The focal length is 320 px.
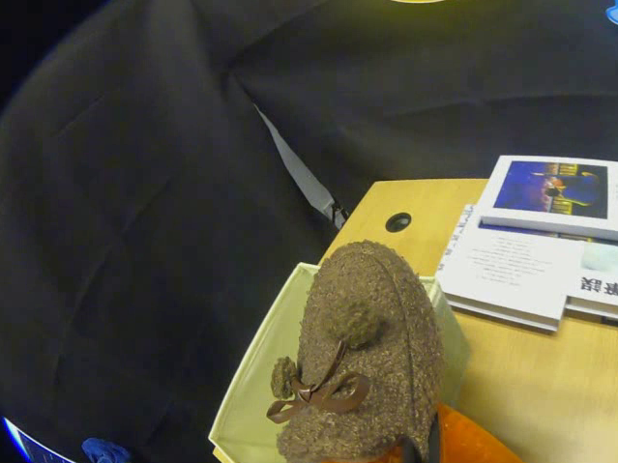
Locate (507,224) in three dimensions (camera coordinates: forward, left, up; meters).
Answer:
(0.368, -0.262, 0.018)

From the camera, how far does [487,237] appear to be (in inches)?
15.02

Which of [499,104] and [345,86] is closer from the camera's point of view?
[499,104]

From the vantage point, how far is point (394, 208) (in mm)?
696

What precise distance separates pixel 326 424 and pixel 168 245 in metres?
0.85

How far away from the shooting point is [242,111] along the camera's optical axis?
2.987 ft

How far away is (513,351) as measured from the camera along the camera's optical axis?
1.004 feet

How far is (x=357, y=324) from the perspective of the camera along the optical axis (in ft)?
0.42

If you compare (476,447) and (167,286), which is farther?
(167,286)

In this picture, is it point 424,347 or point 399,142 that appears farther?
point 399,142

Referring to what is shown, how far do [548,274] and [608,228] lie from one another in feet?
0.34

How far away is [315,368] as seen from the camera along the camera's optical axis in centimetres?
13.3

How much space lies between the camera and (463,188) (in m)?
0.61

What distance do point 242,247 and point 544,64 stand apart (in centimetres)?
91.2

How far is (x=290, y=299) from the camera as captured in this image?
1.263ft

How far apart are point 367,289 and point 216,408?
1016mm

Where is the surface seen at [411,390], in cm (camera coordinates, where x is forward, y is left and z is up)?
(10.1, -3.5, -6.9)

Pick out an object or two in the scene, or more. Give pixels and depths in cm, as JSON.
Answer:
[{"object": "brown fuzzy shoe", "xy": [366, 356], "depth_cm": 12.1}, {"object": "wooden worktop", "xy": [616, 403], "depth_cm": 16.8}, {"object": "pale storage box", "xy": [250, 395], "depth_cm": 32.8}]
